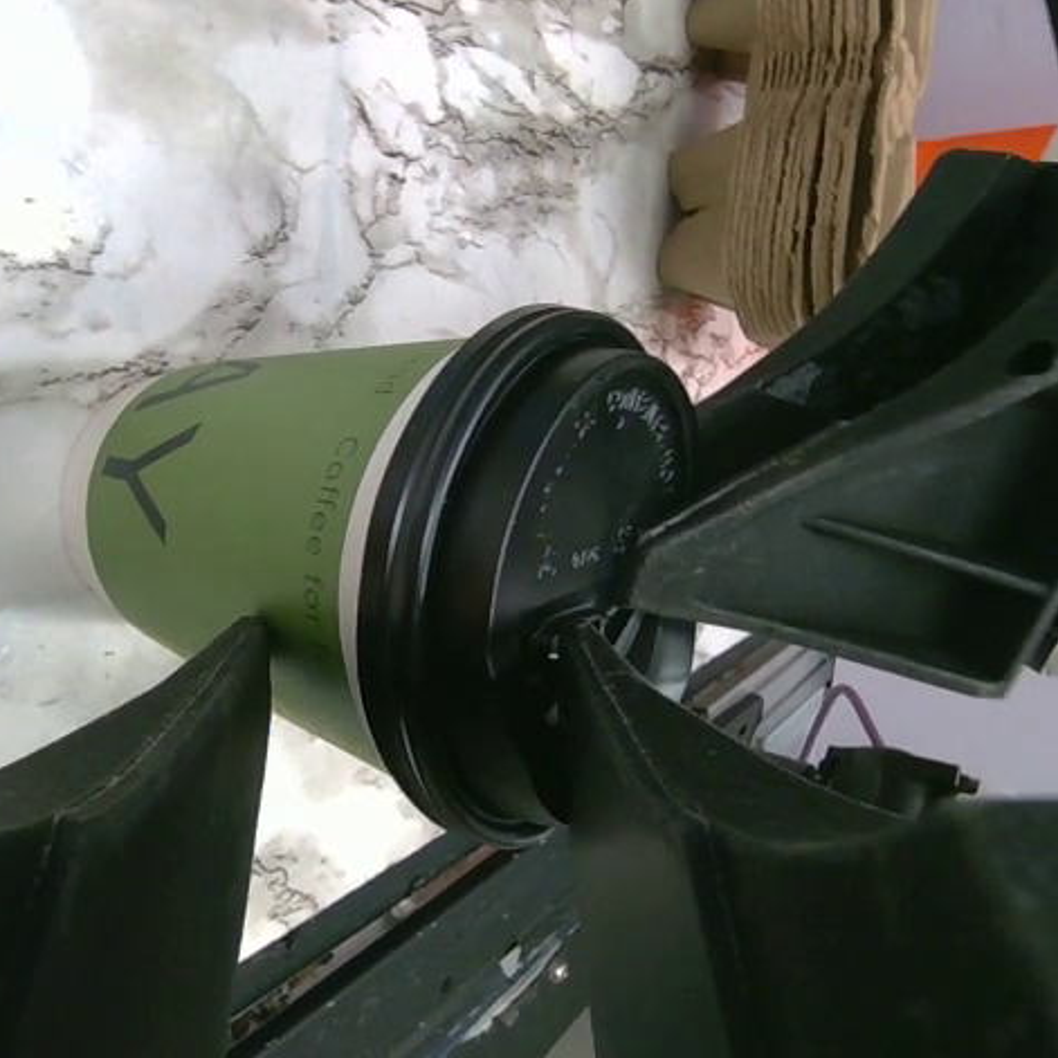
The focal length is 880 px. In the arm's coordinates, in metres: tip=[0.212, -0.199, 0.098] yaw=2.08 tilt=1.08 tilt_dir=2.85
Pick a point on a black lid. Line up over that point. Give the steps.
Black lid: at (537, 564)
Where the gripper would land: (108, 561)
Error right in the image ≈ -0.001 m
Error up in the image ≈ 0.017 m
Image right, in the arm's axes = (cos(yaw), sin(yaw)) = (cos(2.08), sin(2.08)) = (-0.487, 0.873)
Image up, in the arm's axes = (-sin(yaw), cos(yaw)) = (-0.873, -0.487)
Move = error right × image right + error up × image up = -0.001 × (-0.487, 0.873) + 0.017 × (-0.873, -0.487) = (-0.014, -0.009) m
New position = tip + move = (0.212, -0.199) + (-0.014, -0.009) = (0.198, -0.208) m
Length of the move = √((-0.014)² + (-0.009)²) = 0.017 m
Lined up to begin with (within 0.02 m)? 0.017 < 0.02, so yes
